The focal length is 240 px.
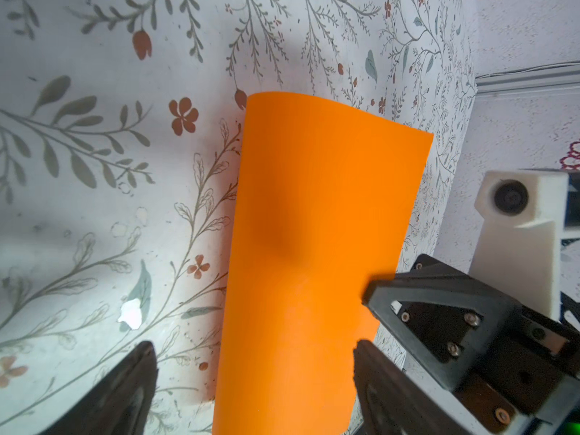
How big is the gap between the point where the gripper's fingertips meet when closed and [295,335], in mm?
51

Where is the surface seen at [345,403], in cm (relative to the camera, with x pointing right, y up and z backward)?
(3.7, -12.0, -17.5)

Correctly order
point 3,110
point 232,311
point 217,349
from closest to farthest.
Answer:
point 3,110 < point 232,311 < point 217,349

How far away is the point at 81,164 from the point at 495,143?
33.60 inches

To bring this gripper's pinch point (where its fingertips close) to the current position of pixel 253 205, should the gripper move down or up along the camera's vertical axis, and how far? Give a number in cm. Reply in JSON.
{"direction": "up", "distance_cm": 5.6}

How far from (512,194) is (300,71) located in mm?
155

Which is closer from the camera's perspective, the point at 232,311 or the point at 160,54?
the point at 160,54

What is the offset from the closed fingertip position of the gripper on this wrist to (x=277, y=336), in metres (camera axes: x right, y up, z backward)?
(0.006, -0.013, -0.044)

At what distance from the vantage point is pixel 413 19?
298mm

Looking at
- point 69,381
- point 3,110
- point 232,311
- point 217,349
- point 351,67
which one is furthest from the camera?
point 351,67

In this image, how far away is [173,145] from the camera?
11.5cm

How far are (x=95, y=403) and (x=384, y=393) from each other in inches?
3.20

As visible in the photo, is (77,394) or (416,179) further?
(416,179)

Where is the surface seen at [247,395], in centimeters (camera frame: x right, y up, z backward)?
(-2.6, -10.1, -14.6)

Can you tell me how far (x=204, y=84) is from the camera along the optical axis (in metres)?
0.121

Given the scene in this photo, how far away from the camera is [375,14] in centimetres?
23.3

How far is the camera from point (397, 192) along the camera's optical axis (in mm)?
146

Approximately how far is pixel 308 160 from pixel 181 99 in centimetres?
6.8

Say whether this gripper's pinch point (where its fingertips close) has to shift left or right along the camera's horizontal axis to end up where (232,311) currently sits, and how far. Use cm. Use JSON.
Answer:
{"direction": "left", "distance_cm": 2.2}

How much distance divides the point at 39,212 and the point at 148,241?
0.043 m

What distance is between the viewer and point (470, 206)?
0.701 metres

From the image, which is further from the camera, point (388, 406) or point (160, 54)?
point (160, 54)

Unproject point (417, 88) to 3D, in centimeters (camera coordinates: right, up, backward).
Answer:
(16.9, 16.4, -35.3)

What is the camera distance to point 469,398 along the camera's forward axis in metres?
0.164

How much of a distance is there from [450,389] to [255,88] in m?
0.212

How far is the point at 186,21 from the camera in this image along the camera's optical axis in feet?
0.354

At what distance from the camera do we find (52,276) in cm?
8.7
